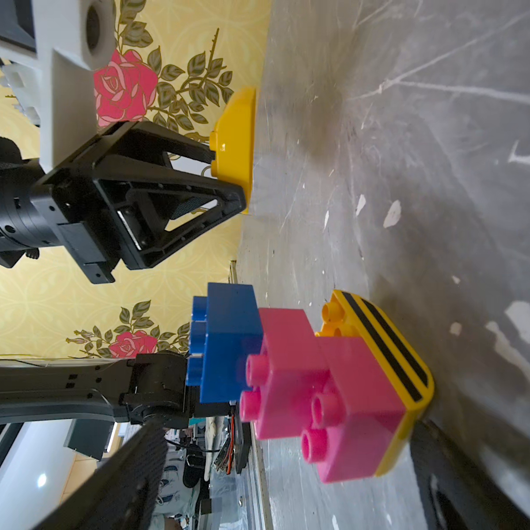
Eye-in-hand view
- Of the separate yellow lego brick at <354, 317> and the blue brick at <233, 341>, how many sit further right in the photo than the blue brick at <233, 341>: one or none?
= one
- If the separate yellow lego brick at <354, 317> were turned to face the blue brick at <233, 341>, would it be facing to the right or left in the photo?
= left
